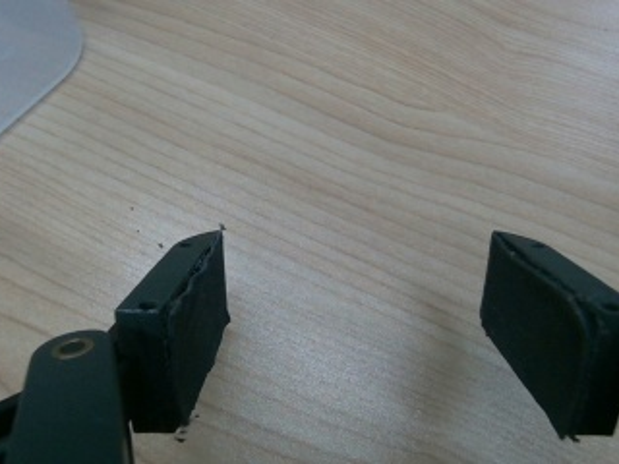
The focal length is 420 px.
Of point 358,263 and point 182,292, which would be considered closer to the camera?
point 182,292

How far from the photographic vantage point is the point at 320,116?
0.145m

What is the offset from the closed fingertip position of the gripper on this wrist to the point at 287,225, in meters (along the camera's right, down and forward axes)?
(-0.018, -0.008, 0.013)

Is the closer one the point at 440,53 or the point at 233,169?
the point at 233,169

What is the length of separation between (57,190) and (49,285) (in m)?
0.030

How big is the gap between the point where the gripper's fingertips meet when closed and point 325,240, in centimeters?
1.3

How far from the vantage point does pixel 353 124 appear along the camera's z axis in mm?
145

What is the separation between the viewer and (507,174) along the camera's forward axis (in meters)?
0.140

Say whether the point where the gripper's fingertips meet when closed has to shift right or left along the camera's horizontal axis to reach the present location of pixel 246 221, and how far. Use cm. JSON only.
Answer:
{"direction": "left", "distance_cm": 3.0}

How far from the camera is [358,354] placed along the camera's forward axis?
0.357 feet

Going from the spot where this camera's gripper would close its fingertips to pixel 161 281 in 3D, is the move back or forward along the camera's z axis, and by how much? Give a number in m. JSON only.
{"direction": "back", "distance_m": 0.040}

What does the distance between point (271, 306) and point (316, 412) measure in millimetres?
29

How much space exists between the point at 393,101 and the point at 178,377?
12.1 centimetres

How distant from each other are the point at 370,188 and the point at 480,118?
0.176 feet

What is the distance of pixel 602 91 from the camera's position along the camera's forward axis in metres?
0.163

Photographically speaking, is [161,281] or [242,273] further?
[242,273]

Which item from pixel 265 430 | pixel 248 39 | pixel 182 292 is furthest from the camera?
pixel 248 39

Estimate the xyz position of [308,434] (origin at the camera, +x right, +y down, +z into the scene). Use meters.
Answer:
(0.000, 0.048, 0.099)

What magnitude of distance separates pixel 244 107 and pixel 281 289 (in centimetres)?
6.7

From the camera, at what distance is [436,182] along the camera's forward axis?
0.447 feet

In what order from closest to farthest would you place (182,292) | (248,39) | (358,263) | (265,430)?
(182,292), (265,430), (358,263), (248,39)

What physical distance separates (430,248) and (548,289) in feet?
0.177

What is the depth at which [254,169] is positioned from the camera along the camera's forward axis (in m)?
0.133

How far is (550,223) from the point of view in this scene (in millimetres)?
132

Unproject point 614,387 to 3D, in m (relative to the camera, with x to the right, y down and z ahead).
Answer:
(0.047, 0.024, 0.064)

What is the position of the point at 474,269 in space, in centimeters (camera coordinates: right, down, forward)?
(4.9, 1.1, 12.2)

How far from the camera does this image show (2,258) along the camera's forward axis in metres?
0.114
